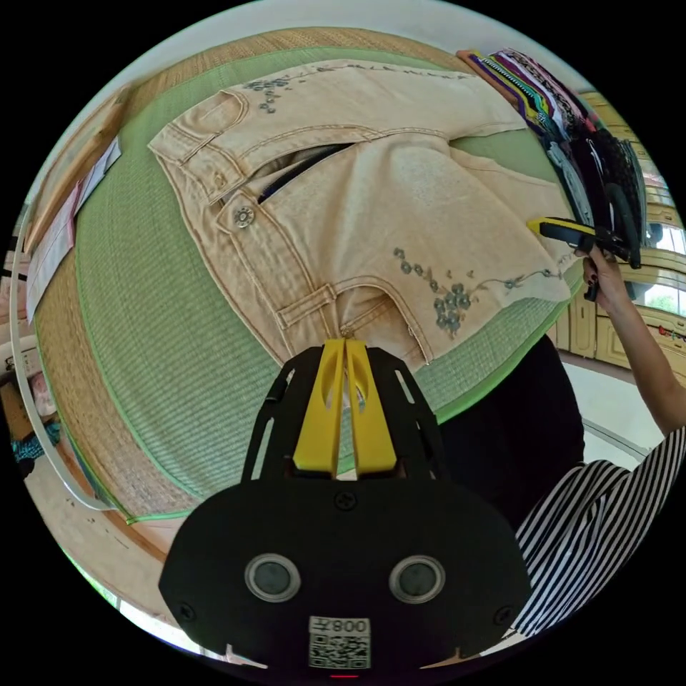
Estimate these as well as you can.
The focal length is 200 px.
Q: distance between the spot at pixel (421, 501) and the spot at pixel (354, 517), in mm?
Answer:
Best guess: 20 mm.
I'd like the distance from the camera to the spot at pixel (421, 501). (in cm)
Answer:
About 4.5 cm from the camera.
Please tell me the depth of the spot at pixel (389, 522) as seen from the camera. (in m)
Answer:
0.041 m, roughly.
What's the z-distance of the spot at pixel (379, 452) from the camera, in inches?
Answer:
That's 2.6 in.
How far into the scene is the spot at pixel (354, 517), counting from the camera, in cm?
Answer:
About 4.3 cm from the camera.
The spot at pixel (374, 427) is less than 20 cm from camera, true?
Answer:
Yes
